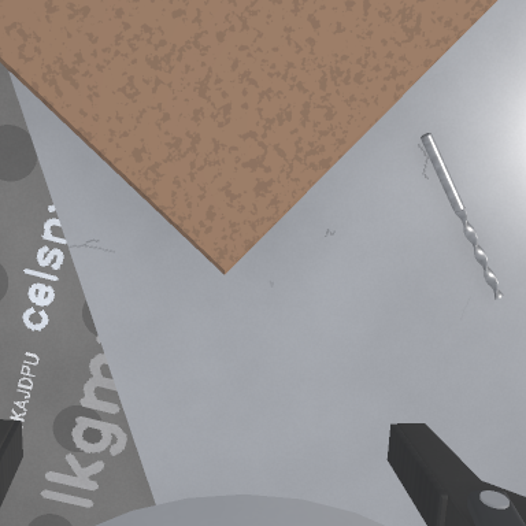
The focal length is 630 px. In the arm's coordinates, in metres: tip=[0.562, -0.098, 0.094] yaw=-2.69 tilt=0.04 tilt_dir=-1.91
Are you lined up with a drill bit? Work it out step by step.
Drill bit: pixel (459, 208)
Spot straight below the gripper: (192, 353)
Error right in the picture ≈ 0.078 m
Error up in the picture ≈ 0.047 m
Picture right, in the arm's axes = (cos(yaw), sin(yaw)) = (cos(-2.69), sin(-2.69)) = (-0.900, -0.436)
Picture up, in the arm's axes = (-sin(yaw), cos(yaw)) = (0.436, -0.900)
Move = error right × picture right + error up × picture up = 0.078 × (-0.900, -0.436) + 0.047 × (0.436, -0.900) = (-0.050, -0.076) m
New position = tip + move = (0.562, -0.098) + (-0.050, -0.076) = (0.512, -0.174) m
Length of the move = √((-0.050)² + (-0.076)²) = 0.091 m
Lined up (within 0.02 m)? 0.091 ≥ 0.02, so no
